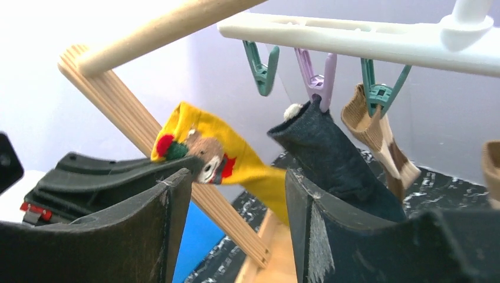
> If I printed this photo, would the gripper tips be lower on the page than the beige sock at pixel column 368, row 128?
yes
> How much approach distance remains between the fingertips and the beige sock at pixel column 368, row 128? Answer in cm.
6.7 cm
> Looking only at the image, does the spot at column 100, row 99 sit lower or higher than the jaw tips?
higher
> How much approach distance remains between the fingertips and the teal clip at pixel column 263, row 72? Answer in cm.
12.8 cm
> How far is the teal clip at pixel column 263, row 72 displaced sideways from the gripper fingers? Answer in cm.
right by 2.2 cm
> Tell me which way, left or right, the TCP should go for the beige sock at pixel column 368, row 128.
right
